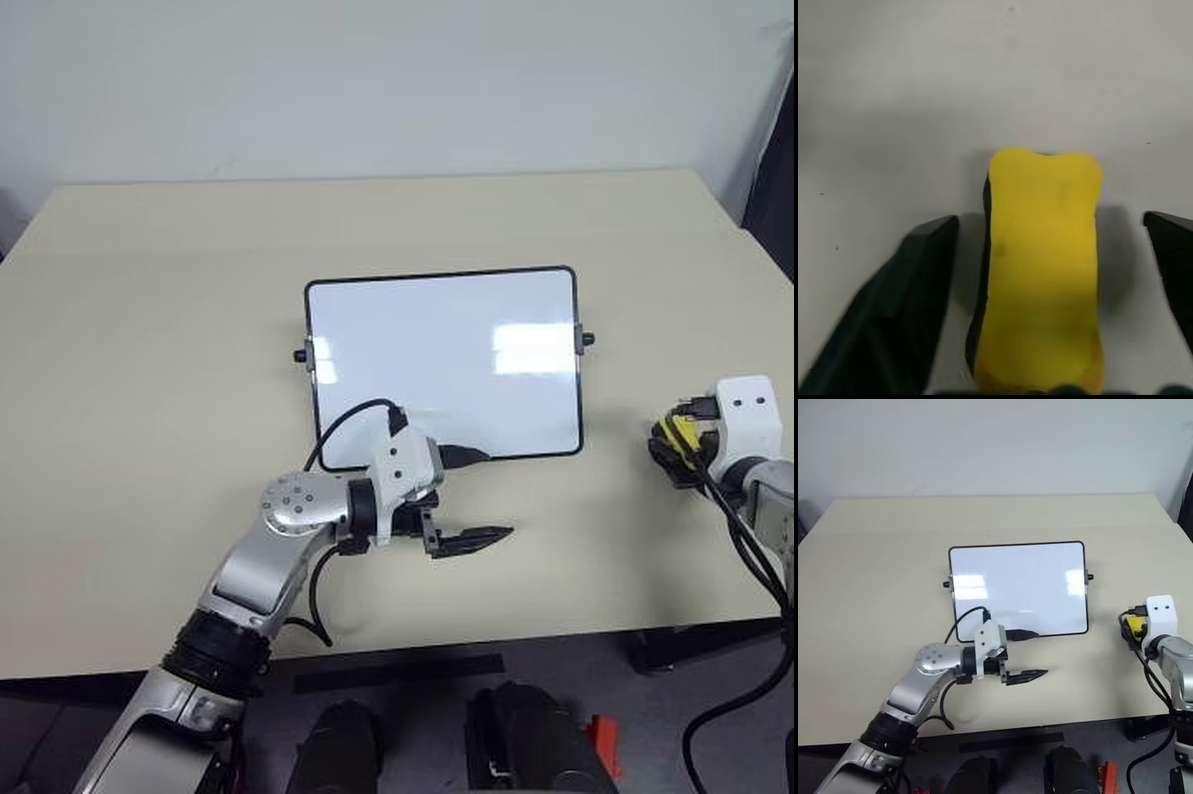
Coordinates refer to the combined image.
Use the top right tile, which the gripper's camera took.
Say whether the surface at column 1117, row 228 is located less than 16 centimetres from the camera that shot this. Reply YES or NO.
YES
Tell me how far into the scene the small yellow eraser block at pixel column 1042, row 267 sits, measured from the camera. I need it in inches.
About 3.3 inches
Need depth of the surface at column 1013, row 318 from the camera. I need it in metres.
About 0.079 metres
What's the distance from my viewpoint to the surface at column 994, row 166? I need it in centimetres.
About 9.9 centimetres
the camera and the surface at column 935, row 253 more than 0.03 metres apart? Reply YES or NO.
YES
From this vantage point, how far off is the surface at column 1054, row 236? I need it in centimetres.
About 9.1 centimetres
